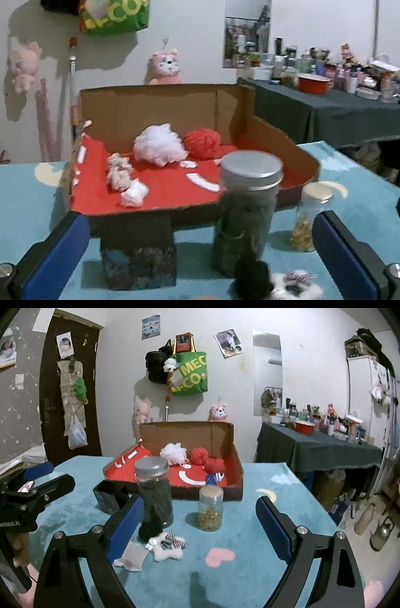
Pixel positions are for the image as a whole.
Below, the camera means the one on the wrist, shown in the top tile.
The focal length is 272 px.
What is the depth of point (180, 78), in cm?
146.2
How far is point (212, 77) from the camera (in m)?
1.51
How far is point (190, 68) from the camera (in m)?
1.46
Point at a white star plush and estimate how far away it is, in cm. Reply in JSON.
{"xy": [292, 291], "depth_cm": 22.7}
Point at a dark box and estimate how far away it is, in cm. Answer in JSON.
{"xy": [139, 255], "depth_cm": 21.8}
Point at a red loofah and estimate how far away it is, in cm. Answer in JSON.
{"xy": [202, 141], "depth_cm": 52.4}
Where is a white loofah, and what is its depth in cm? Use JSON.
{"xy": [160, 145], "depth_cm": 47.4}
